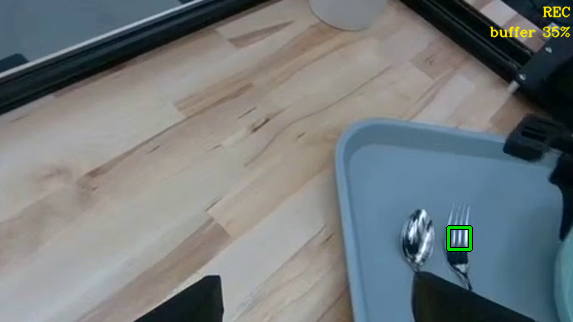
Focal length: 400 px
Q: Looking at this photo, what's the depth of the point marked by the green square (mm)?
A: approx. 417 millimetres
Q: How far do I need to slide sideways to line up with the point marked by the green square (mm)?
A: 175 millimetres right
